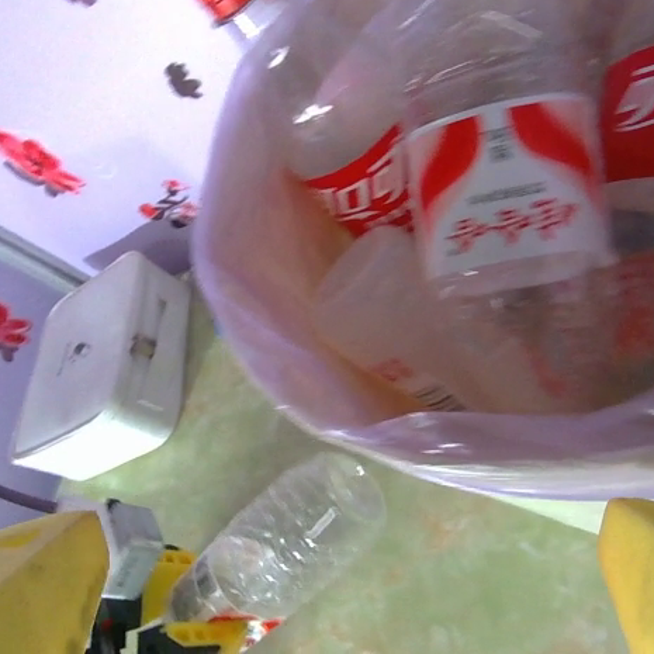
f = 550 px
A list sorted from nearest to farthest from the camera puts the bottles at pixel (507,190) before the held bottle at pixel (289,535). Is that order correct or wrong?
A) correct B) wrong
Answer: A) correct
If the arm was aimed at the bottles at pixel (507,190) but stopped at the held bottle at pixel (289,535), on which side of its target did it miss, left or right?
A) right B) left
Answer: B) left
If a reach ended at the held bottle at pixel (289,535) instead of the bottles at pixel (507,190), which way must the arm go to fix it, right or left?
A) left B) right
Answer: B) right
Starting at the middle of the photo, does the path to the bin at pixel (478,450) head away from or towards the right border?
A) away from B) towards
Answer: B) towards
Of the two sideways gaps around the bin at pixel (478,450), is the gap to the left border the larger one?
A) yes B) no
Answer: A) yes
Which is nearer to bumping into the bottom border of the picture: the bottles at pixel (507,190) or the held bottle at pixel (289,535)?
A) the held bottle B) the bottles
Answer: A) the held bottle
